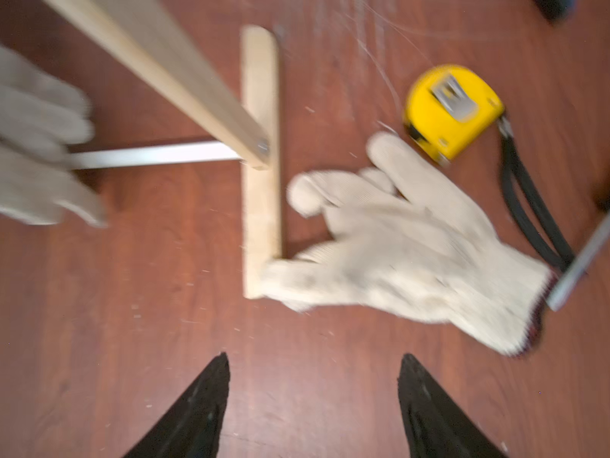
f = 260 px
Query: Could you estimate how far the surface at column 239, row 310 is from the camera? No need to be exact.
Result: Depth: 21 centimetres.
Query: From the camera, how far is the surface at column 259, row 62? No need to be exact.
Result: The camera is 22 centimetres from the surface at column 259, row 62.
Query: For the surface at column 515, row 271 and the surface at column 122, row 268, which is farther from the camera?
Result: The surface at column 122, row 268 is more distant.
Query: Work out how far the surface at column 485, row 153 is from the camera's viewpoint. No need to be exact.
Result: The depth is 19 centimetres.
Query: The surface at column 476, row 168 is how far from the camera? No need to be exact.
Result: Its depth is about 19 centimetres.
